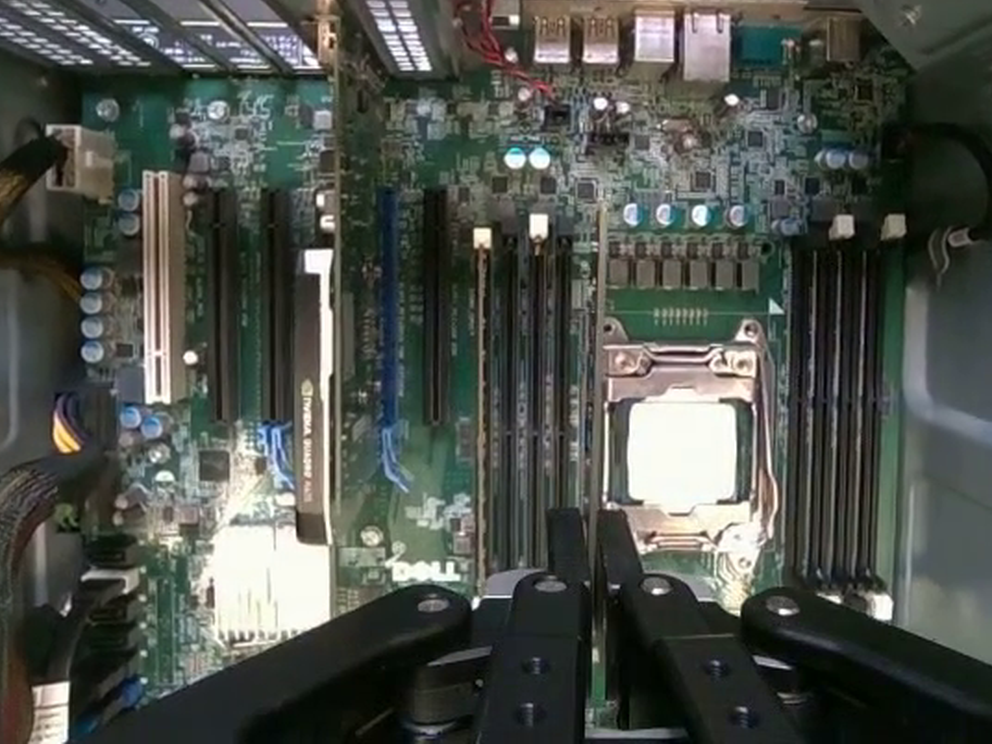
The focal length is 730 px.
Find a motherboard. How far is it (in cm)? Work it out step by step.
Location: (398, 319)
Edges: (114, 390), (895, 322)
Size in pixels = √((895 − 114)² + (390 − 322)²) = 784 px
Physical size ≈ 30.6 cm
Depth = focal length × physical size ÷ size in pixels = 730 × 30.6 ÷ 784 = 28.5 cm
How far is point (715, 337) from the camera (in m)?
0.288
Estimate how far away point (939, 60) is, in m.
0.228
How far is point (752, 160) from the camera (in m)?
0.287
